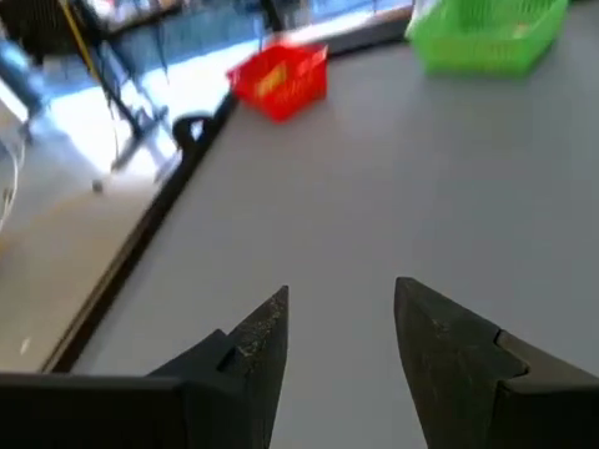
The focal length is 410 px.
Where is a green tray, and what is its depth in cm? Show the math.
Position in the image: (487, 36)
Opposite edges: (407, 37), (554, 37)
Size in the image = 554 − 407 = 147 px
True size ≈ 16.0 cm
Depth = focal length × true size / size in the image = 410 × 16.0 / 147 = 44.6 cm
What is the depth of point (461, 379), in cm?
6.8
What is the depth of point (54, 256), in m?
2.237
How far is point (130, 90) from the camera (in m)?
3.008
